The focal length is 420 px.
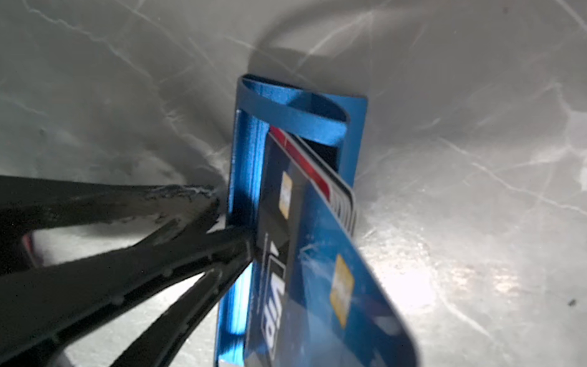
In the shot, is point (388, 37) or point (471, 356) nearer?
point (388, 37)

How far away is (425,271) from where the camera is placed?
161mm

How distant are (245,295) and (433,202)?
0.251 feet

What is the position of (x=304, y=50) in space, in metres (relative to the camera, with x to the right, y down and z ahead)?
(0.005, -0.044, 0.148)

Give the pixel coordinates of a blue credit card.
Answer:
[366,343]

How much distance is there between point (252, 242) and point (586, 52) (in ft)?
0.41

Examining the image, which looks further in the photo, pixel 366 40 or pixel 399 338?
pixel 366 40

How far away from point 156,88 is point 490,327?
15.7 centimetres

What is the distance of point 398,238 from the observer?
16.0 centimetres

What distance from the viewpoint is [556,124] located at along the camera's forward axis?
5.37 inches

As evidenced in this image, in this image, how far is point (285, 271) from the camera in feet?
0.39

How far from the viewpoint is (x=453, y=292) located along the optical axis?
0.16 m

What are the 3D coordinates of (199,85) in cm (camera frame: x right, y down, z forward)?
(-3.4, -3.4, 16.0)

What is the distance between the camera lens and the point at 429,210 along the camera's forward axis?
15.4cm

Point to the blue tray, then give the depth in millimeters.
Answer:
(234, 317), 163 millimeters

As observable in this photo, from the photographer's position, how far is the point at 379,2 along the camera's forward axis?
0.452 feet

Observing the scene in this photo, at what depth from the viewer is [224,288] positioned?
148 mm

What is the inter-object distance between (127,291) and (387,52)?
106 millimetres
